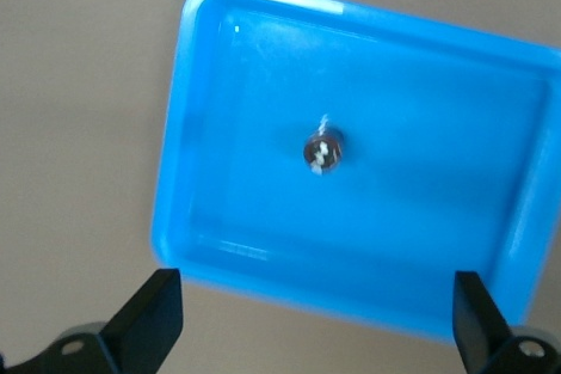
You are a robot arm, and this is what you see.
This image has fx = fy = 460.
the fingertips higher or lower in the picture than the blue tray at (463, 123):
Lower.
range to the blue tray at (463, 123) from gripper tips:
27 centimetres.
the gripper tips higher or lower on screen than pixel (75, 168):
Lower.
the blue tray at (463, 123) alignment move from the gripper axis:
Right by 11 centimetres / up by 4 centimetres.
